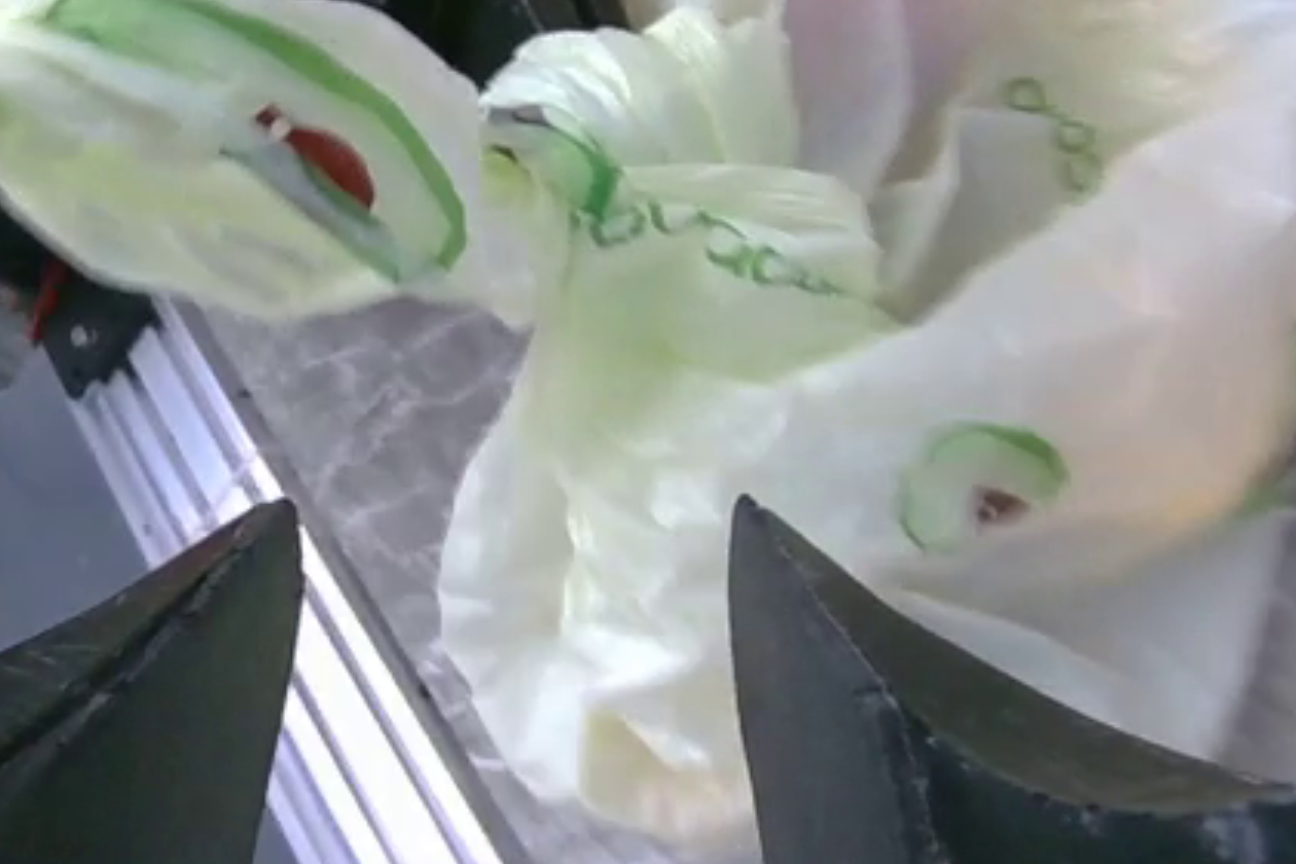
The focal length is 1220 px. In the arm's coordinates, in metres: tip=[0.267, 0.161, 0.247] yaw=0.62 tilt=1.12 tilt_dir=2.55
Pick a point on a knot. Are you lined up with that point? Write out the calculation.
Knot: pixel (590, 189)
Going straight down, the gripper lands at: (860, 536)
Offset right in the image ≈ -0.018 m
Offset up in the image ≈ 0.057 m
Image right, in the arm's axes = (cos(yaw), sin(yaw)) = (cos(0.62), sin(0.62)) = (0.814, 0.581)
Image up, in the arm's axes = (-sin(yaw), cos(yaw)) = (-0.581, 0.814)
Move = offset right × image right + offset up × image up = -0.018 × (0.814, 0.581) + 0.057 × (-0.581, 0.814) = (-0.048, 0.036) m
New position = tip + move = (0.267, 0.161) + (-0.048, 0.036) = (0.219, 0.197) m
Length of the move = √((-0.048)² + 0.036²) = 0.060 m
Lined up (within 0.02 m)? 0.060 ≥ 0.02, so no
